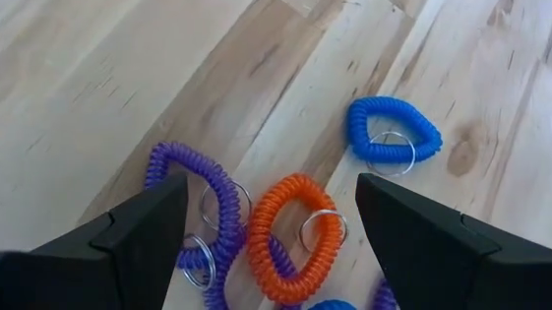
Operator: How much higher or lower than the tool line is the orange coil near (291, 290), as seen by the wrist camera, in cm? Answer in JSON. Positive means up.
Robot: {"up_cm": -5.1}
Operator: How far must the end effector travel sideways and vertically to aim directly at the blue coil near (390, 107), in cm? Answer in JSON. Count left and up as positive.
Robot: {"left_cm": -7.1, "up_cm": 1.0}
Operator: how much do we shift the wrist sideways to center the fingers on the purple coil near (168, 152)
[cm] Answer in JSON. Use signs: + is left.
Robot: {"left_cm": 4.3}
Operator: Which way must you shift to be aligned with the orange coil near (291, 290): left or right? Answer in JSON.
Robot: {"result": "right"}
